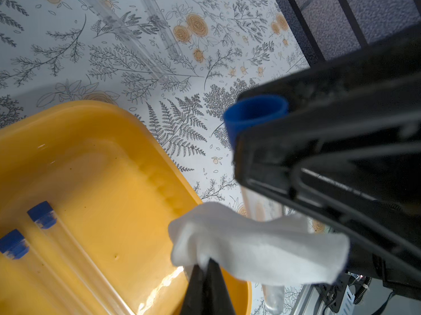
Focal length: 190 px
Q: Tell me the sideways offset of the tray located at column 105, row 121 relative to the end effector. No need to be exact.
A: 9 cm left
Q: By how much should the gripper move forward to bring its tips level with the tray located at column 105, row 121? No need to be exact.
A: Roughly 10 cm
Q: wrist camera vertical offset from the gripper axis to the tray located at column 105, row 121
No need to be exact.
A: 4 cm up
